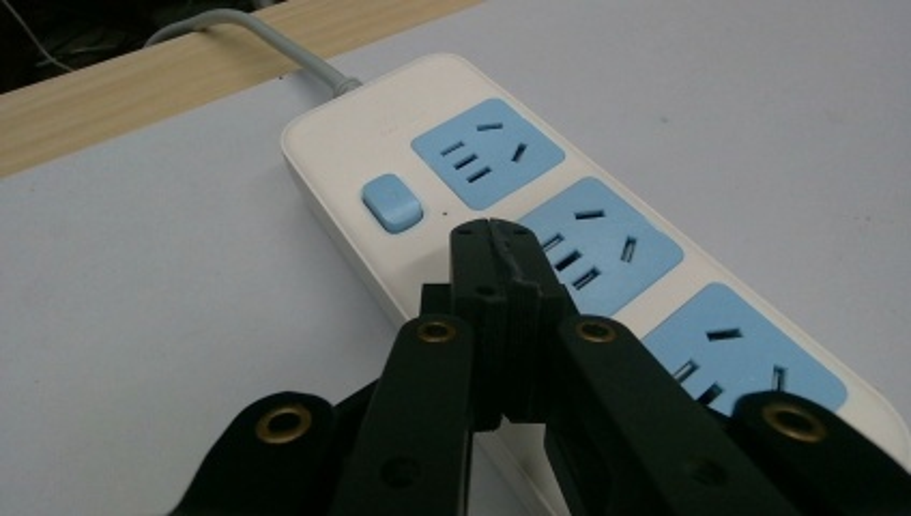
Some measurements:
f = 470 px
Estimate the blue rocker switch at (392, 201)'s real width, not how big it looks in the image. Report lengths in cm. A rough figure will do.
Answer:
I'd estimate 1 cm.
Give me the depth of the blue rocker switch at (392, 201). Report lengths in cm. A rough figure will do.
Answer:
It's 13 cm away.
